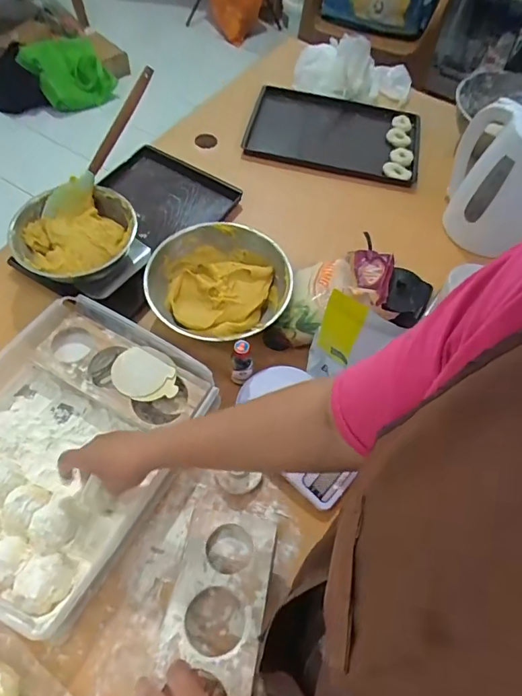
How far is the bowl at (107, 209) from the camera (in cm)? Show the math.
Edge pixels: (7, 233), (136, 233)
True span ≈ 20.5 cm
Apparent span = 136 − 7 = 129 px
Focal length ≈ 460 px
Distance = focal length × true span ÷ apparent span = 460 × 20.5 ÷ 129 = 73.1 cm
